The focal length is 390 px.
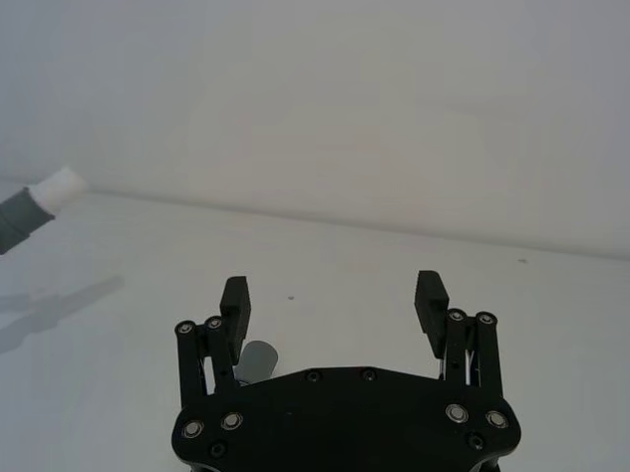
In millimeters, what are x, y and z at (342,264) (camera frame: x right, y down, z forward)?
(32, 33, 460)

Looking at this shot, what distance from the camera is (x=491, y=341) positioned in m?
0.142

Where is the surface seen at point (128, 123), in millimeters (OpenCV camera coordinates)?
(-251, -151, 526)

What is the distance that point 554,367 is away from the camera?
0.303m

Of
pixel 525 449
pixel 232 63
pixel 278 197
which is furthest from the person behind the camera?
pixel 278 197

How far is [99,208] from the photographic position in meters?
0.554

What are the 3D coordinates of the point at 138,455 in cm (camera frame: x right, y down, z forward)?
(-11.9, 14.8, 26.2)

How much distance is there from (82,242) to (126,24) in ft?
0.876

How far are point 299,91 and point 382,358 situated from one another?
31.3 cm

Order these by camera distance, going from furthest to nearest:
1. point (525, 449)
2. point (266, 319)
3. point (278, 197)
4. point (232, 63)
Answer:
point (278, 197)
point (232, 63)
point (266, 319)
point (525, 449)

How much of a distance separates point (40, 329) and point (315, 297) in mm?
264

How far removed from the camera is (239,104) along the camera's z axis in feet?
1.578

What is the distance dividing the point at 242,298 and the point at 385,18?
35.6 centimetres

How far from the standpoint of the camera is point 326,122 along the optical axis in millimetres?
472

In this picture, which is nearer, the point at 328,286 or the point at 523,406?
the point at 523,406

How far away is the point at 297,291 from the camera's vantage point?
0.418 m

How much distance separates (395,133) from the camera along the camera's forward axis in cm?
45.8

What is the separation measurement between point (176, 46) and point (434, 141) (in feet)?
1.048

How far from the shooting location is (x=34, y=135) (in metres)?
0.565

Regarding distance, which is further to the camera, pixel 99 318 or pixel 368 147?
pixel 368 147

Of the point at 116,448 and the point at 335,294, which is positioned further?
the point at 335,294

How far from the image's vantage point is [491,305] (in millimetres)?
384

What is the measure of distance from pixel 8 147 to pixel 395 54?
0.576 meters
